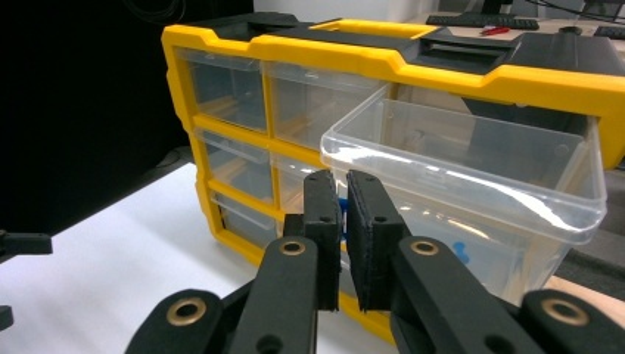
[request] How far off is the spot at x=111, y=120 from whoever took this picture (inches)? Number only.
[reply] 50.7
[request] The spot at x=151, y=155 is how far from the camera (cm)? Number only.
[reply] 147.5
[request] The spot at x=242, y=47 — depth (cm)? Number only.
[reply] 28.7
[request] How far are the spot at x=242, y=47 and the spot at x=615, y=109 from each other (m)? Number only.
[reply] 0.262
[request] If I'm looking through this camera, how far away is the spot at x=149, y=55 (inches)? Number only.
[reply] 52.8
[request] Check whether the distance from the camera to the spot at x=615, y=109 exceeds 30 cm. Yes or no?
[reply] no
